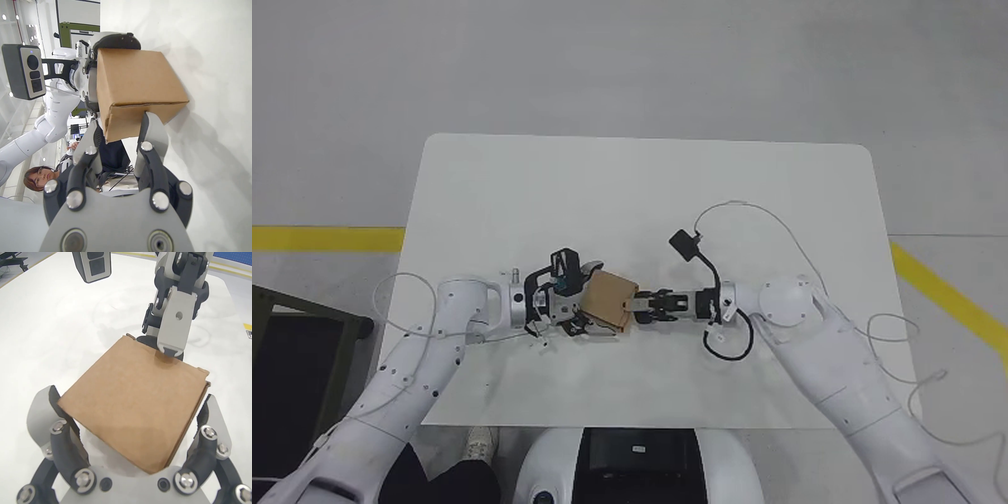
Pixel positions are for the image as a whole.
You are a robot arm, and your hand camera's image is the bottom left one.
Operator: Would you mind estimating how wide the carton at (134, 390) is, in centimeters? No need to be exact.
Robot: It measures about 8 centimeters.
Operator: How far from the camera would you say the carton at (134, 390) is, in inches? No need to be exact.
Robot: It's 4 inches away.
